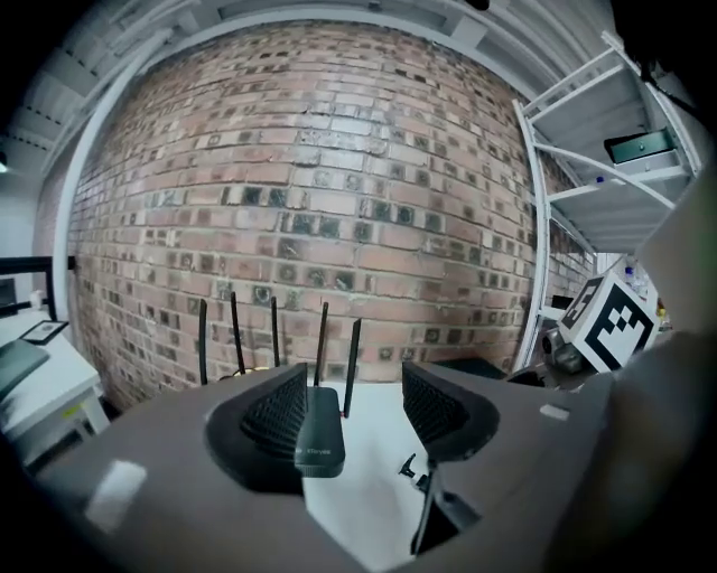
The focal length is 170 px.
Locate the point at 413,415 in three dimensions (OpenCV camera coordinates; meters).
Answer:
(0.031, 0.073, 0.077)

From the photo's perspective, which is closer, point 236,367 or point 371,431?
point 371,431

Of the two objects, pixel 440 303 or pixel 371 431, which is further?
pixel 440 303

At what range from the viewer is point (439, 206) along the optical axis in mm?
403

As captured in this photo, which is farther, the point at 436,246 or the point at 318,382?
the point at 436,246

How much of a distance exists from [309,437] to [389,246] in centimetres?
40.4

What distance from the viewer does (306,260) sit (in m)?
0.376

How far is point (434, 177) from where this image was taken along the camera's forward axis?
395mm

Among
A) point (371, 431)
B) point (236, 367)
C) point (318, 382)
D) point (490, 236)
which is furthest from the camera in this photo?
point (490, 236)

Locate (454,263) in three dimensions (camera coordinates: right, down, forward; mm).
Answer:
(263, -56, 420)

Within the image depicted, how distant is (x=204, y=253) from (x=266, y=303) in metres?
0.215

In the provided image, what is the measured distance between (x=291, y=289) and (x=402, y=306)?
0.890 feet

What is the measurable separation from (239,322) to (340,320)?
25.6cm

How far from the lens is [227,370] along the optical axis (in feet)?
1.223

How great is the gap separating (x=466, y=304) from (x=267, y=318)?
21.11 inches

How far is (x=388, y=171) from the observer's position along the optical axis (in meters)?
0.380

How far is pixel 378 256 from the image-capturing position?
39.5cm

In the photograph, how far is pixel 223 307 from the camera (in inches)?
14.13

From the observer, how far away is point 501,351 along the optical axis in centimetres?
47.5

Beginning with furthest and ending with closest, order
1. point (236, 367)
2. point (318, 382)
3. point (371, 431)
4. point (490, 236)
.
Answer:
point (490, 236) > point (236, 367) > point (318, 382) > point (371, 431)

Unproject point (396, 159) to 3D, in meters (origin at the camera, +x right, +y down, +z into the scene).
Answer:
(0.101, -0.328, 0.379)

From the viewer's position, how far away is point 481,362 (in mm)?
432

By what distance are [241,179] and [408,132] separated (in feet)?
1.544
